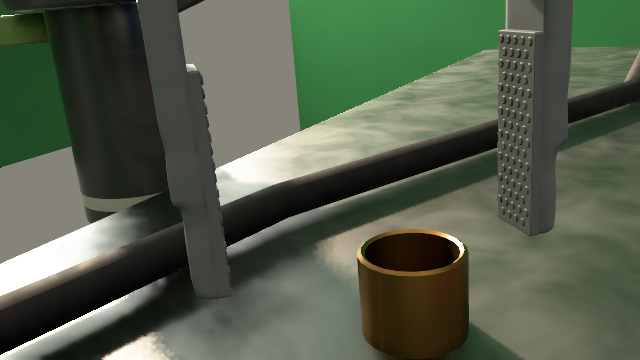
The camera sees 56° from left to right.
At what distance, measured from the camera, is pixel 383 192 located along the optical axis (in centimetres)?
41.6

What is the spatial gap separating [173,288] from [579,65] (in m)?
0.799

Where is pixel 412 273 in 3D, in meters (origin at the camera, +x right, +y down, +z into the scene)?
(0.034, 0.034, 0.218)

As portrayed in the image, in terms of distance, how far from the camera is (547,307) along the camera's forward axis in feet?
0.838

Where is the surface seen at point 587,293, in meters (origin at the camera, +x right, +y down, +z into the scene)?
(0.119, 0.050, 0.264)

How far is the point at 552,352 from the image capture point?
225mm

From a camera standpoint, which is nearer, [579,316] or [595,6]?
[579,316]

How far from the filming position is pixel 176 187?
6.70 inches

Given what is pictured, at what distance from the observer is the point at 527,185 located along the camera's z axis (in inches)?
8.08

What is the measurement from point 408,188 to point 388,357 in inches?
8.00

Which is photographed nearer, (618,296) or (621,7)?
(618,296)

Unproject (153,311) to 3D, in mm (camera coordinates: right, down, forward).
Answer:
(-78, 62, 280)

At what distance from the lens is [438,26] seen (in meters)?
2.103

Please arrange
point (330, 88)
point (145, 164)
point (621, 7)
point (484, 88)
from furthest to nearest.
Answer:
1. point (330, 88)
2. point (621, 7)
3. point (484, 88)
4. point (145, 164)

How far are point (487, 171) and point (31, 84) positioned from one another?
4175 millimetres

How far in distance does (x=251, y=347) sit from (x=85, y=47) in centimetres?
33.9

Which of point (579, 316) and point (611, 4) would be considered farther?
point (611, 4)

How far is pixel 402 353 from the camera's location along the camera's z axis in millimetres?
228

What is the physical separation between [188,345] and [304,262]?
0.284ft

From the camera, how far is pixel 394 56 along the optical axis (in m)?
2.219

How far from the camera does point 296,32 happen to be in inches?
94.36

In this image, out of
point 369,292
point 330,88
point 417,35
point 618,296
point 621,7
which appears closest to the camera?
point 369,292

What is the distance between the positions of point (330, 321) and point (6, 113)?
418.8 cm
